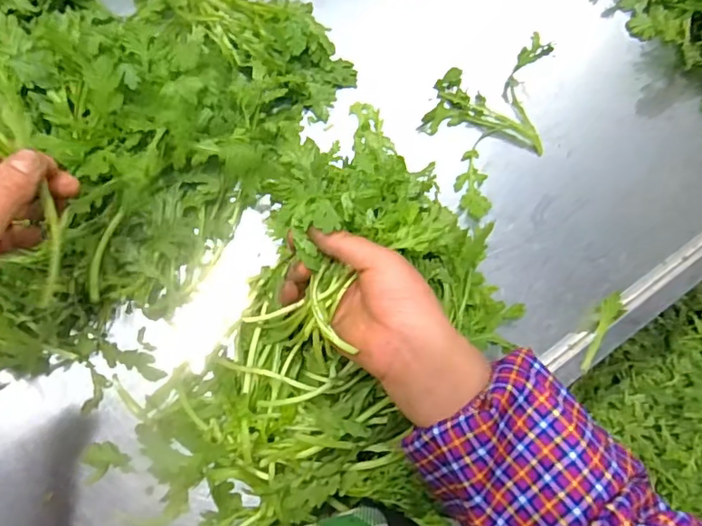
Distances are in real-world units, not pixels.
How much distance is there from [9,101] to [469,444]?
312mm

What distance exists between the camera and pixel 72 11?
0.47m

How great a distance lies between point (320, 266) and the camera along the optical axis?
36.6 cm

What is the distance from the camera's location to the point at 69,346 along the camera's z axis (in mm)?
432

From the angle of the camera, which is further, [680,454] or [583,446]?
[680,454]

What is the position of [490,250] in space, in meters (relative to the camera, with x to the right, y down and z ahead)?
(0.127, -0.011, 0.499)

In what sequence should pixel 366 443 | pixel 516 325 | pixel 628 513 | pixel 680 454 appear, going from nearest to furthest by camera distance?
pixel 628 513 < pixel 366 443 < pixel 516 325 < pixel 680 454

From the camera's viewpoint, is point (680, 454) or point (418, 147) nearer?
point (418, 147)

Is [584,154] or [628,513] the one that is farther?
[584,154]

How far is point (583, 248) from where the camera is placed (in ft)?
1.65

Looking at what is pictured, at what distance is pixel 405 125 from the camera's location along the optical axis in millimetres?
505

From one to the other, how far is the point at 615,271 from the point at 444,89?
9.10 inches

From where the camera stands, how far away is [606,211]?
515mm

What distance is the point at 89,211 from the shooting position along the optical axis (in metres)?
0.43

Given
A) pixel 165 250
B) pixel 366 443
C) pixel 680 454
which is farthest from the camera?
pixel 680 454

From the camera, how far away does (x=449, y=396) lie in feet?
1.08

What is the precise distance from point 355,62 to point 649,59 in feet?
0.99

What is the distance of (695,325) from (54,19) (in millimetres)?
798

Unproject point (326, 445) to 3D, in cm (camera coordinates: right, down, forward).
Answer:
(-1.8, 13.4, 40.3)

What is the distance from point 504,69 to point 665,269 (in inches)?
9.44

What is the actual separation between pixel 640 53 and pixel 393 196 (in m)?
0.34

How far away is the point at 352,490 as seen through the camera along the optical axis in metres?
0.41

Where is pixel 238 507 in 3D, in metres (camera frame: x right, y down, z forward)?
(-0.089, 0.193, 0.432)
